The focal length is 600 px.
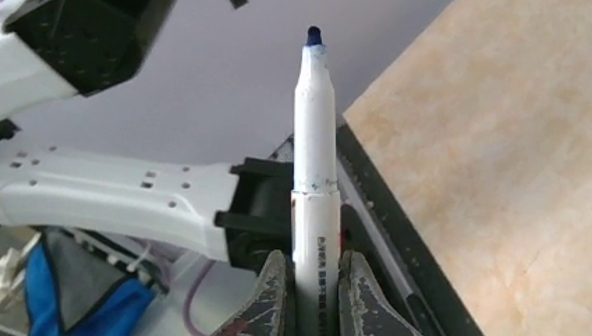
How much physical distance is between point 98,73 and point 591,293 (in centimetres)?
32.7

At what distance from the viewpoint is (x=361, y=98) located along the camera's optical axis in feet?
2.39

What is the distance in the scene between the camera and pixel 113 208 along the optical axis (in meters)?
0.47

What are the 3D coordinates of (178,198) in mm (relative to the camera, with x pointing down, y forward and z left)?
(23, 463, 87)

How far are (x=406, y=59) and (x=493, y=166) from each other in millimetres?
242

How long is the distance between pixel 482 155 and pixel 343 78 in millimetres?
301

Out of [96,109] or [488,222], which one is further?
[96,109]

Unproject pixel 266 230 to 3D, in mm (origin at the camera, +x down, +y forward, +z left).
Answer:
(45, 439, 20)

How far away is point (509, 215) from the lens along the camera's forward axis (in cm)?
45.7

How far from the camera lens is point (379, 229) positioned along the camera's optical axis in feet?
1.87

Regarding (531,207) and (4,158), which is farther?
(4,158)

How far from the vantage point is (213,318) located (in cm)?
68.9

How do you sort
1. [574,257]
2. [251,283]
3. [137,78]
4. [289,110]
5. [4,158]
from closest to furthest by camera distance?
1. [574,257]
2. [4,158]
3. [251,283]
4. [137,78]
5. [289,110]

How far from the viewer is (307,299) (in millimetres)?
104

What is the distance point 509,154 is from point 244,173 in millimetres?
220

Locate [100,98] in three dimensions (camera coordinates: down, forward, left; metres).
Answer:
(-0.082, 0.734, 0.229)

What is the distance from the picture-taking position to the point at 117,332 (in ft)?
2.62

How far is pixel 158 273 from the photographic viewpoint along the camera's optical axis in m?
0.82

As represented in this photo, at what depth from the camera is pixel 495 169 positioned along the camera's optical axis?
1.633 ft

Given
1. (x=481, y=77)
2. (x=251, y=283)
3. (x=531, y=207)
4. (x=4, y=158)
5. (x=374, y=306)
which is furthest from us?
(x=251, y=283)

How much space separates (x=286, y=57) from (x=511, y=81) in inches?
11.96

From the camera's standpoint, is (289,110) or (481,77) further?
(289,110)

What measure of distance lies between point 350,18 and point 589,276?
1.522 ft
